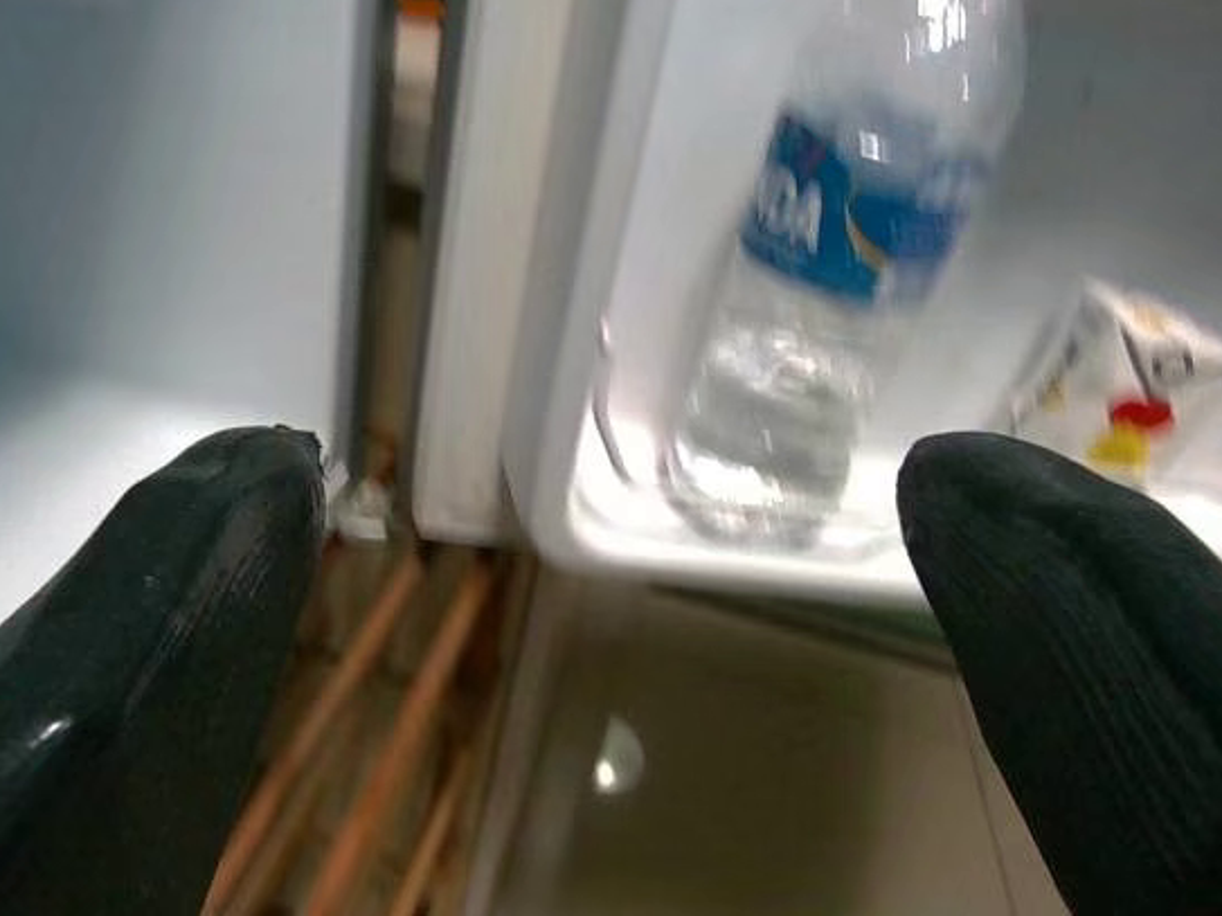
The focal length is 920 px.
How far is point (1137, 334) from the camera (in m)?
0.286
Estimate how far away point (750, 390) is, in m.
0.291
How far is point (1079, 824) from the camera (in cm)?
6.9
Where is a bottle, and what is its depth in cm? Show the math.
Pixel: (905, 95)
Edge pixels: (763, 160), (953, 244)
Span in pixels = √((953 - 763)² + (244 - 160)²) = 208 px
Actual span ≈ 5.9 cm
Distance = focal length · actual span / span in pixels = 920 · 5.9 / 208 = 26.1 cm
